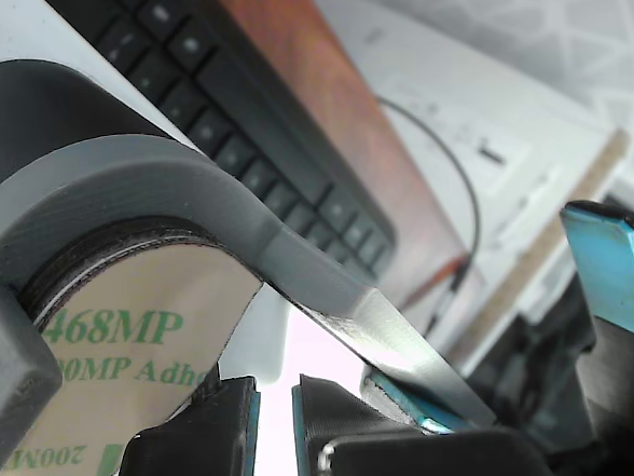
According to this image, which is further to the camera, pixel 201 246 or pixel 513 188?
pixel 513 188

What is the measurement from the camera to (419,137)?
5.132 ft

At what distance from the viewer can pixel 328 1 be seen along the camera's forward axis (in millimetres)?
2050

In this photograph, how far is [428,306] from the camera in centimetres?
90.6

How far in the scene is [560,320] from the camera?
2033 millimetres

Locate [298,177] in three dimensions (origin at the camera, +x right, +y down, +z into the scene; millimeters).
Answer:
(-16, -50, 620)

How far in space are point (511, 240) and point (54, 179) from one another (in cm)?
148.9

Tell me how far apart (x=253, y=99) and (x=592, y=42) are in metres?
1.75

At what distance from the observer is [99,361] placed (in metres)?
0.10

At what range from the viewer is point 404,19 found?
6.410 ft

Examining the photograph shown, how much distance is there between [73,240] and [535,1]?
87.17 inches

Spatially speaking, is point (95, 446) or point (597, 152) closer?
point (95, 446)

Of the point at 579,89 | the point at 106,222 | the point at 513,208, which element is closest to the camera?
the point at 106,222

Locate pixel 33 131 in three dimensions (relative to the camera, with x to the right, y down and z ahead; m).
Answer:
(-0.044, -0.017, 0.107)

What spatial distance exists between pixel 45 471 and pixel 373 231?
64.8 centimetres

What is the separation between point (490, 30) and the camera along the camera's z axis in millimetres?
2061

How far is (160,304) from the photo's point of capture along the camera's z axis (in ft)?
0.34

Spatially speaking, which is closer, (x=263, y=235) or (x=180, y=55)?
(x=263, y=235)

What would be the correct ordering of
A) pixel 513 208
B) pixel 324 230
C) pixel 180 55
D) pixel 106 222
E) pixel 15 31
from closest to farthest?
pixel 106 222
pixel 15 31
pixel 180 55
pixel 324 230
pixel 513 208

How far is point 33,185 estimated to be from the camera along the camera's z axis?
93 mm

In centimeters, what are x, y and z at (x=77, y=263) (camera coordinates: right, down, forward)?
(-3.2, 0.3, 9.5)

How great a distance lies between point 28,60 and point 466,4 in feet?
7.04
